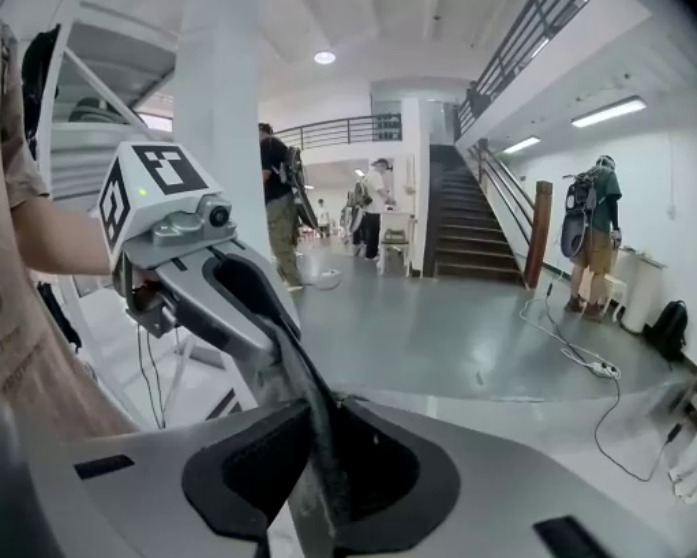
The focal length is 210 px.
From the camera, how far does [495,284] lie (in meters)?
2.251

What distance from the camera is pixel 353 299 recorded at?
6.076 ft

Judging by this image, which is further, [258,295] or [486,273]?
[486,273]

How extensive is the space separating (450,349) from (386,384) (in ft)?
1.635

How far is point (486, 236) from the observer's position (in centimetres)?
280.9

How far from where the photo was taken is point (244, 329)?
115 millimetres

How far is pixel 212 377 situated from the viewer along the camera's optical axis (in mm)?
984

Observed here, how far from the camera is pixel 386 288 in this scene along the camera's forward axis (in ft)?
6.920

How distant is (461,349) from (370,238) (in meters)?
2.495

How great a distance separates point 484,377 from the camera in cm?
89.5

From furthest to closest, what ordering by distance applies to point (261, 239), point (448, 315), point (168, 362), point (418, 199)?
point (418, 199) > point (448, 315) > point (168, 362) > point (261, 239)

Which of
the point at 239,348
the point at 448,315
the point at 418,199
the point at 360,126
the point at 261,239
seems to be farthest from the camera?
the point at 360,126

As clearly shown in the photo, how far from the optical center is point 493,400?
0.750 meters

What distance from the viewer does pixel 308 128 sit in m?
5.742

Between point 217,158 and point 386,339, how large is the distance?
1.230 meters

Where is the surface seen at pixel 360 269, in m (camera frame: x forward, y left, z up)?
(2.800, -0.168, 0.131)

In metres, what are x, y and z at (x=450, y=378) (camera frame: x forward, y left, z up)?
(0.905, -0.517, -0.479)

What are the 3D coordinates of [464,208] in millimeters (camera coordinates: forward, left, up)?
(3241, -1956, 1214)

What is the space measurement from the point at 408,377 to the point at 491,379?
0.443 m

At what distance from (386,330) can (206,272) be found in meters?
1.321

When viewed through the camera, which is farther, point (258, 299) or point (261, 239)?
point (261, 239)

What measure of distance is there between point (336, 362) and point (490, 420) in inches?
31.52

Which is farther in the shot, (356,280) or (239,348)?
(356,280)
